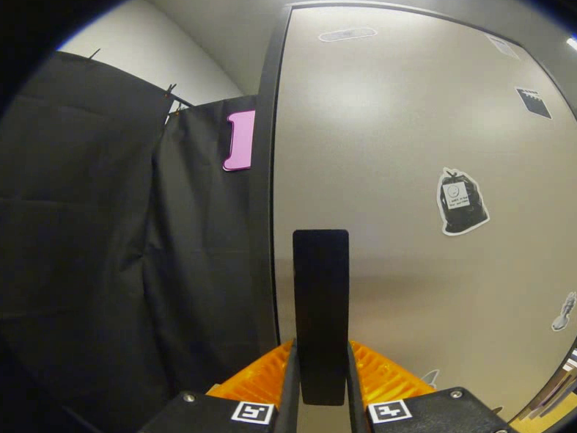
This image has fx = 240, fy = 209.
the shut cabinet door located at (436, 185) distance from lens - 5.3 in
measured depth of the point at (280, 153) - 6.1 in
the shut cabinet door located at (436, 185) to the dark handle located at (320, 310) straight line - 4.5 in
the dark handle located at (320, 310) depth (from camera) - 4.5 in
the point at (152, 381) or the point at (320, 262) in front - the point at (320, 262)
